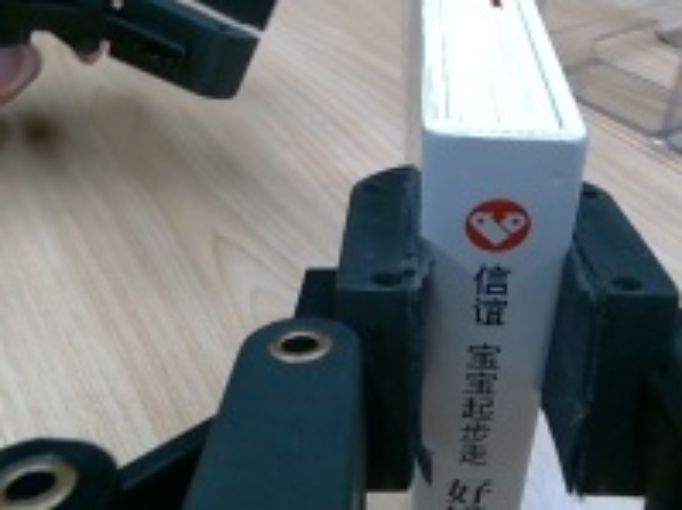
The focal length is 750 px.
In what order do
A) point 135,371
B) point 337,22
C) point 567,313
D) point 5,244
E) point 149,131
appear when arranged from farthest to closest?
point 337,22, point 149,131, point 5,244, point 135,371, point 567,313

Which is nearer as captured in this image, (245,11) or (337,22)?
(245,11)

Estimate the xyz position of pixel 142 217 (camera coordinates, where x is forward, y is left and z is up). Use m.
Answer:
(0.271, 0.069, 0.014)

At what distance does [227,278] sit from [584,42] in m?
0.230

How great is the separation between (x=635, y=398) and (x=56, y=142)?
28.1 centimetres

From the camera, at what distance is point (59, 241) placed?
0.858ft

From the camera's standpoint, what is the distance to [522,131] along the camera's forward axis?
74mm

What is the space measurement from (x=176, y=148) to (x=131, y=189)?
0.030 meters

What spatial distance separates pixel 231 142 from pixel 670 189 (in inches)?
7.05

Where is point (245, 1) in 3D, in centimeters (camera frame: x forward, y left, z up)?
(28.1, 3.6, 9.6)

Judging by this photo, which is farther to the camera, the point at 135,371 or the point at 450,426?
the point at 135,371

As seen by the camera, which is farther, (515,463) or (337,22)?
(337,22)

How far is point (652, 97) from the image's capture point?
1.124 ft

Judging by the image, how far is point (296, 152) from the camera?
0.305 meters

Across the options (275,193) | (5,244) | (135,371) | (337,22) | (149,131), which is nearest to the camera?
(135,371)

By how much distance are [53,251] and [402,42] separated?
0.214 meters

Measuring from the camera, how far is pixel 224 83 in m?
0.233

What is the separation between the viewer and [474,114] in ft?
0.250

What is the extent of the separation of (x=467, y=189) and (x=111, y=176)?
9.35 inches

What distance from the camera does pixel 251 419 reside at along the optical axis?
0.063 meters

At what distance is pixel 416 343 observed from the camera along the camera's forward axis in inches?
3.14

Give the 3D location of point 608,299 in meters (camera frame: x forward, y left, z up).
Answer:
(0.072, -0.027, -0.004)

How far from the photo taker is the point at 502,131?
74 mm
